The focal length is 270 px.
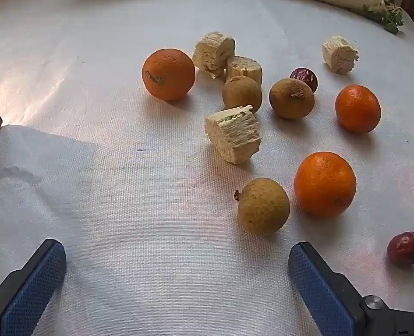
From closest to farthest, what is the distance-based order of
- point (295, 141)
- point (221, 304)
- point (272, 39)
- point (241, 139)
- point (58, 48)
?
point (221, 304) → point (241, 139) → point (295, 141) → point (58, 48) → point (272, 39)

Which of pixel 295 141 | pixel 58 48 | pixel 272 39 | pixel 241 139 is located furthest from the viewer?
pixel 272 39

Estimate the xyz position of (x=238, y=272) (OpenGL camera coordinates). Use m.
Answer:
(0.014, -0.044, -0.109)

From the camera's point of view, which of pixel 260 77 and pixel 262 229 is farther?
pixel 260 77

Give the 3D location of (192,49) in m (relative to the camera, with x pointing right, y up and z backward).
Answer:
(-0.011, 0.097, -0.205)

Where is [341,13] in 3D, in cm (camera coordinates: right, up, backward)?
(20.5, 22.5, -31.6)

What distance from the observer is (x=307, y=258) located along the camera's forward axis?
3.79 inches

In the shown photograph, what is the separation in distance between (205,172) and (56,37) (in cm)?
20.9

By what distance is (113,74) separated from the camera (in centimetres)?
17.9

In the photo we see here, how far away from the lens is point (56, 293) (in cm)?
9.3

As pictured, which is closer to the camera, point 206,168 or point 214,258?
point 214,258

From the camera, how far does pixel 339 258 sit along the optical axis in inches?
4.53

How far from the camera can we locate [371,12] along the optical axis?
0.323 metres

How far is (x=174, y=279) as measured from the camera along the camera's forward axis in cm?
10.4

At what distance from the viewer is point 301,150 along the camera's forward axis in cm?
15.2

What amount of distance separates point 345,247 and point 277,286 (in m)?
0.042

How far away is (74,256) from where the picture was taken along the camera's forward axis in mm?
104

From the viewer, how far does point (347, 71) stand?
0.680 ft

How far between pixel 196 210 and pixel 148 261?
0.032 m

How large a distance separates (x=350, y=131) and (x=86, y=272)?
176 mm

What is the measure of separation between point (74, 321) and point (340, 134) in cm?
18.2

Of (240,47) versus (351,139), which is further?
(240,47)

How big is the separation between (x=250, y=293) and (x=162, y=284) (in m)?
0.037
